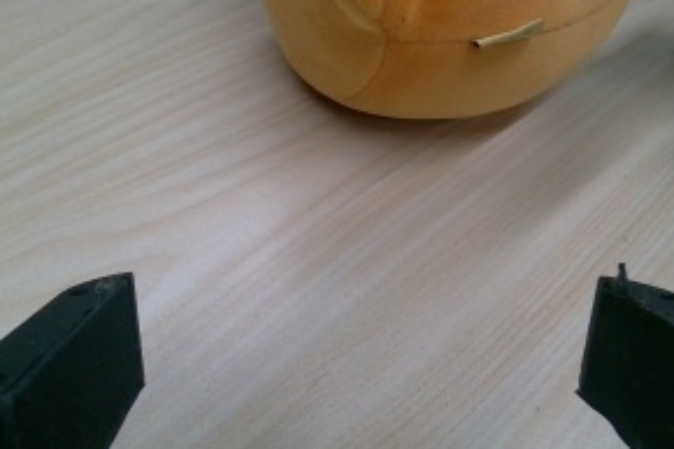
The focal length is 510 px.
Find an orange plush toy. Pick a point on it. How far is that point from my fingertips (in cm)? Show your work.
Where the fingertips would meet: pixel (362, 301), depth ≈ 11.2 cm
Orange plush toy: pixel (417, 56), depth ≈ 15.0 cm
Forward = object depth - fingertip depth = 15.0 - 11.2 = 3.8 cm
Right of the fingertips ≈ 2.0 cm
Down from the fingertips ≈ -7.0 cm
Total distance = √(forward² + right² + down²) = √(3.8² + 2.0² + (-7.0)²) = 8.2 cm
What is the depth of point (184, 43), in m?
0.22
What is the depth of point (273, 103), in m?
0.20
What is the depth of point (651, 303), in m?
0.08
